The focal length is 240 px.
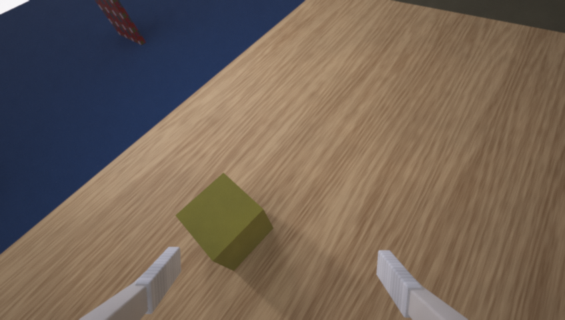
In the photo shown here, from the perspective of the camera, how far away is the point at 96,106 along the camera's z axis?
165.2 centimetres

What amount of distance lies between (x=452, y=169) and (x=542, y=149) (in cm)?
8.2

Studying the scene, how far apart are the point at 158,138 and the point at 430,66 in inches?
13.26

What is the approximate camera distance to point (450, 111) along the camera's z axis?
0.248 m

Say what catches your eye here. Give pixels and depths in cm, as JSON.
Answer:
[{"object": "cube", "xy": [225, 222], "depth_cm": 16.5}]

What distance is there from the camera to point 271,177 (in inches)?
9.16

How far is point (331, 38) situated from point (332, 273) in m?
0.310

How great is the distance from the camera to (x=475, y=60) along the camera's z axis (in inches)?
11.14

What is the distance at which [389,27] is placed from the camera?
0.339 m

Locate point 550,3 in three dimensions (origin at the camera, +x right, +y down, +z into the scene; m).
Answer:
(0.387, -0.226, 0.343)

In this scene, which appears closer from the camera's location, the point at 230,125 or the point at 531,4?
the point at 230,125

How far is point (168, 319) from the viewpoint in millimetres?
179

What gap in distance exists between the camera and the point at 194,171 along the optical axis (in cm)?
24.9

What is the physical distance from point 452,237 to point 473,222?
0.022 m

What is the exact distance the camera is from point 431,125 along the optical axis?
242 mm

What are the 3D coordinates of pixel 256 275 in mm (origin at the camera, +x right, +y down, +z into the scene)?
(-20, 91, 187)

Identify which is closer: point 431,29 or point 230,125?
point 230,125

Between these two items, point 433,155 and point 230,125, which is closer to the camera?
point 433,155
